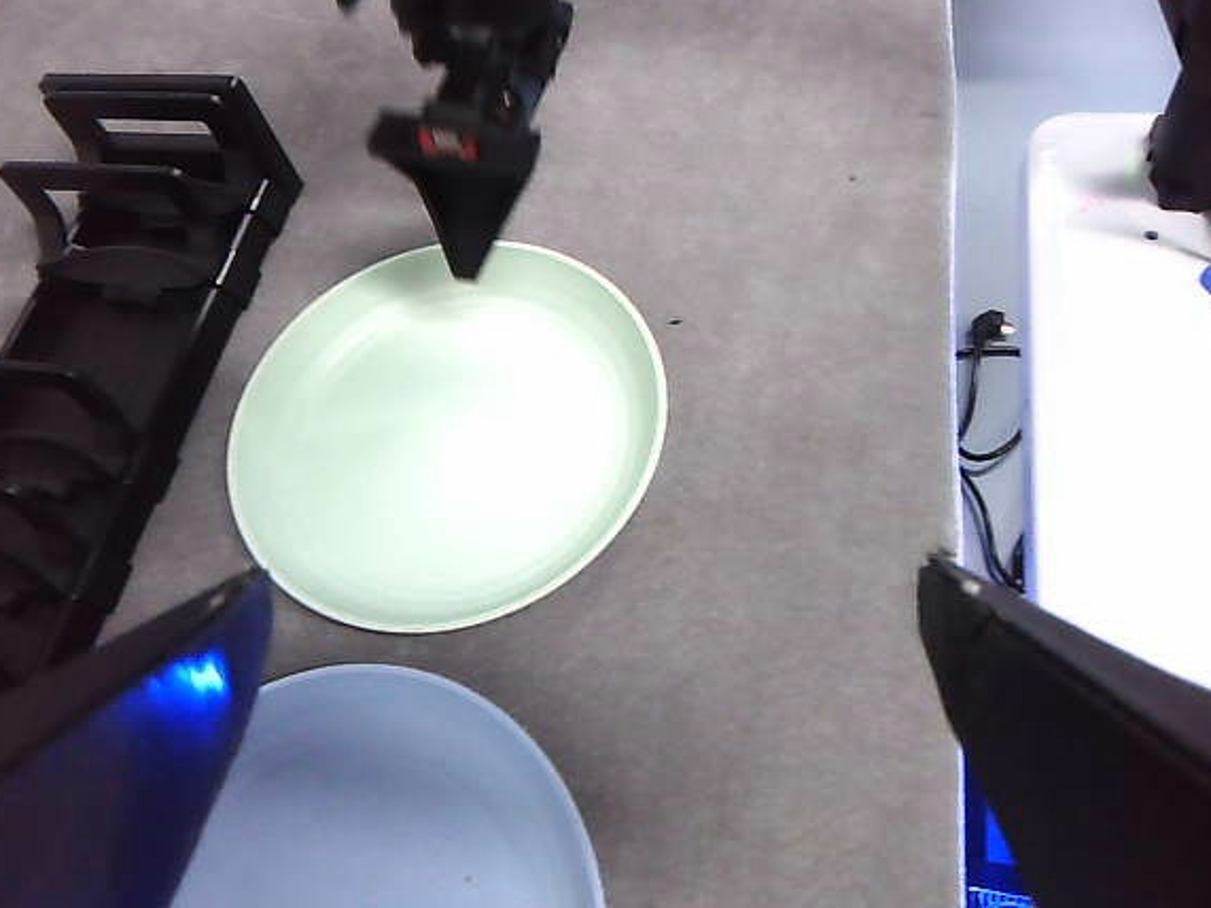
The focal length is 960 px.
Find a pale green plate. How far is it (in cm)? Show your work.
Location: (446, 442)
Edges: (243, 537), (649, 334)
Size in pixels = √((649 - 243)² + (537 - 334)²) = 454 px
Real size ≈ 20.3 cm
Distance from the camera = focal length · real size / size in pixels = 960 · 20.3 / 454 = 42.9 cm
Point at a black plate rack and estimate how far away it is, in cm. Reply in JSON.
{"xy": [136, 228], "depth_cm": 53.2}
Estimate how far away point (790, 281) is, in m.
0.47
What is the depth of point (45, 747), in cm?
7.0
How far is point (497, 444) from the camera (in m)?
0.45
